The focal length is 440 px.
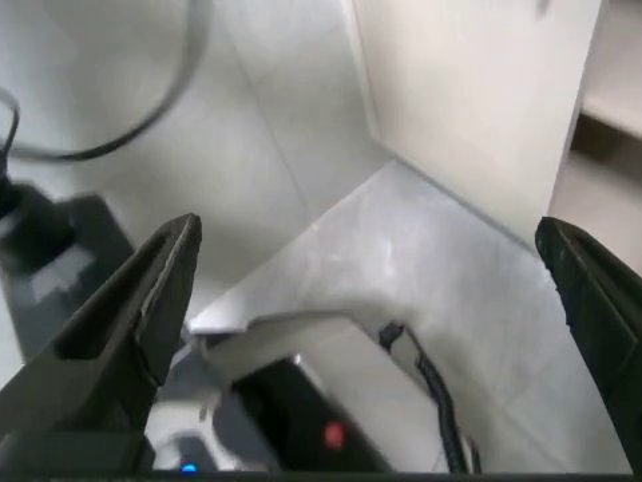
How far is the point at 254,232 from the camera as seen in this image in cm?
91.8

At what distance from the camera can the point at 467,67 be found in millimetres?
581

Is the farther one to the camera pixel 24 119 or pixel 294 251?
pixel 294 251

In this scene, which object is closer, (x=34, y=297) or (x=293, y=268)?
(x=34, y=297)

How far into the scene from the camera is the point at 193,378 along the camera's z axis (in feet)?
1.335

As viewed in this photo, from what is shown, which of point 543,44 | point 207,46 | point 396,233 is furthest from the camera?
point 396,233

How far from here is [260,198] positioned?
0.875 meters

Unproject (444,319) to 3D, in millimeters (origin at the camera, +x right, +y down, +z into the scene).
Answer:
(243, 154, 847)

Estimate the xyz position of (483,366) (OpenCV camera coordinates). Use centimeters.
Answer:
(29.7, 22.9, 78.4)

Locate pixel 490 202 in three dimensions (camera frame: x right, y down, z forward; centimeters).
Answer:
(30.0, -6.7, 76.1)

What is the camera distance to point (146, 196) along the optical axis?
2.418 feet

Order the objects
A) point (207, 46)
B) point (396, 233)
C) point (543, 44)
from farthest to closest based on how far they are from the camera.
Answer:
point (396, 233) → point (207, 46) → point (543, 44)

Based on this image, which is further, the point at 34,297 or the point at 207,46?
the point at 207,46

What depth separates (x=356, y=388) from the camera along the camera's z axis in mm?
577

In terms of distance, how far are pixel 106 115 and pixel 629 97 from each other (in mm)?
653

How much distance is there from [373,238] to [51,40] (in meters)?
0.677

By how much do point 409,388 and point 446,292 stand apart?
334mm

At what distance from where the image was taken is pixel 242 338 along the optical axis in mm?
671

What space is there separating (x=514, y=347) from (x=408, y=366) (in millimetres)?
279

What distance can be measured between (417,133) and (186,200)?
0.440 metres

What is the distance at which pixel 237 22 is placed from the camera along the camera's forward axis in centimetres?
64.3

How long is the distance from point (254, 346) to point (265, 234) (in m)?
0.336

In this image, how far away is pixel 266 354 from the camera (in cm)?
63.2
